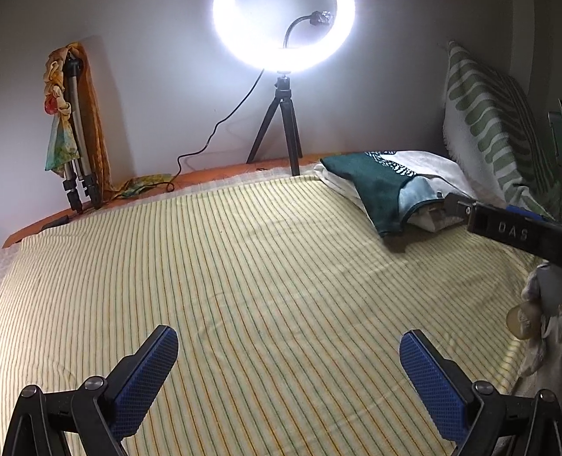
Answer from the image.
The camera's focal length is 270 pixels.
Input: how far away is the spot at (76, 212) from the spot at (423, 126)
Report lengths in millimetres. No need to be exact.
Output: Somewhere around 942 mm.
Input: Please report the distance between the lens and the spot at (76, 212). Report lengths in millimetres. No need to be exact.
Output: About 425 mm from the camera.
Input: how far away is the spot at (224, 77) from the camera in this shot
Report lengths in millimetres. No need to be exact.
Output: Roughly 447 mm from the viewpoint.
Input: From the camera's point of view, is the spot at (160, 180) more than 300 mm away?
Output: Yes
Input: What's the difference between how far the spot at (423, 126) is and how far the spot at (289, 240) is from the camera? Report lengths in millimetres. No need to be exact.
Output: Roughly 359 mm.
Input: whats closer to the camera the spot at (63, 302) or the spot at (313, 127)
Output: I'd say the spot at (63, 302).
